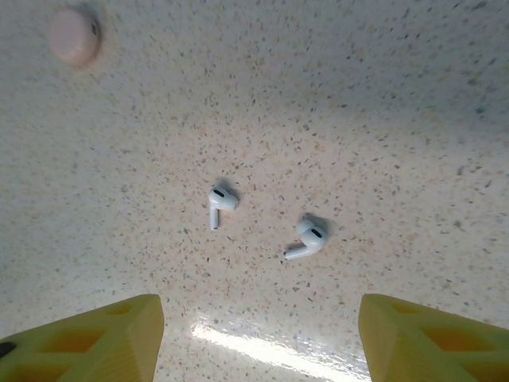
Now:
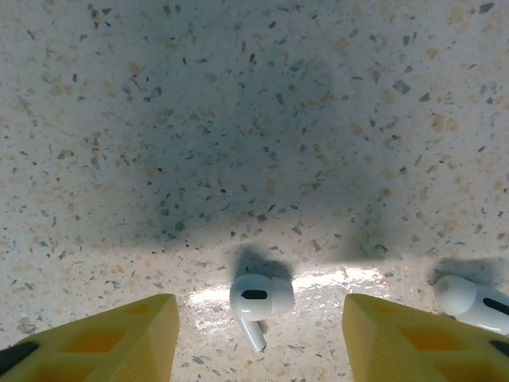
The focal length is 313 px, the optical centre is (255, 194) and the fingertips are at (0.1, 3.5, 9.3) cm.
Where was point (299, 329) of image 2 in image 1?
[234, 229]
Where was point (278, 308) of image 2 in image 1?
[226, 205]
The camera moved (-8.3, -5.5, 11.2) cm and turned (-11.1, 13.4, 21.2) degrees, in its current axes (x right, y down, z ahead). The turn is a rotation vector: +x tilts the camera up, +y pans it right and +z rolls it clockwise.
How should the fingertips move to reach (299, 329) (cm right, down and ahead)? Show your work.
Match in image 1: (234, 229)
Lens distortion: small
Corrected for the turn = (234, 229) rotated by (11.1, -13.4, -21.2) degrees = (163, 189)
Shift in y = 189 − 329 = -140 px
Pixels from centre = 189 − 194 = -5 px
Depth = (focal length × move down − pixels from centre × move ahead) / shift = (313 × (-5.5) − (-5) × 11.2) / (-140) = (-1721.5 − (-56)) / (-140) = -1665.5 / (-140) = 11.9 cm
Right of the camera = (x − centre x) × depth / focal length = (299 − 255) × 11.9 / 313 = 1.7 cm
Down from the camera = (y − centre y) × depth / focal length = (329 − 194) × 11.9 / 313 = 5.1 cm
Offset = (right, down, depth) − fingertips = (1.7, 5.1, 11.9) − (0.1, 3.5, 9.3) = (1.6, 1.6, 2.6) cm
Between the fingers? no
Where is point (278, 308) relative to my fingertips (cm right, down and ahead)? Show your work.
Match in image 1: (226, 205)
Lens distortion: small
Corrected for the turn = (226, 205) rotated by (11.1, -13.4, -21.2) degrees = (145, 169)
Shift in y = 169 − 308 = -139 px
Pixels from centre = 169 − 194 = -25 px
Depth = (focal length × move down − pixels from centre × move ahead) / shift = (313 × (-5.5) − (-25) × 11.2) / (-139) = (-1721.5 − (-280)) / (-139) = -1441.5 / (-139) = 10.4 cm
Right of the camera = (x − centre x) × depth / focal length = (278 − 255) × 10.4 / 313 = 0.8 cm
Down from the camera = (y − centre y) × depth / focal length = (308 − 194) × 10.4 / 313 = 3.8 cm
Offset = (right, down, depth) − fingertips = (0.8, 3.8, 10.4) − (0.1, 3.5, 9.3) = (0.7, 0.3, 1.1) cm
Between the fingers? maybe
